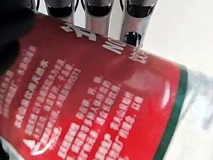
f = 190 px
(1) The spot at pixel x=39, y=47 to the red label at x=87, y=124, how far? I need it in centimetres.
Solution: 3.9 centimeters
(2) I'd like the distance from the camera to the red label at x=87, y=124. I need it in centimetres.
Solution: 7.4 centimeters
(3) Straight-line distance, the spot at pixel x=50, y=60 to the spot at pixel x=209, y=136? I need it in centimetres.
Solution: 6.6 centimeters
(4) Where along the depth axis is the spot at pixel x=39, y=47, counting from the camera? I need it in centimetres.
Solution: 8.1 centimeters
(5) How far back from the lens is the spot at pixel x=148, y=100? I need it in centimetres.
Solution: 7.7 centimeters
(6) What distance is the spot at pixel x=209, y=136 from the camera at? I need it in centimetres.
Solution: 7.5 centimeters
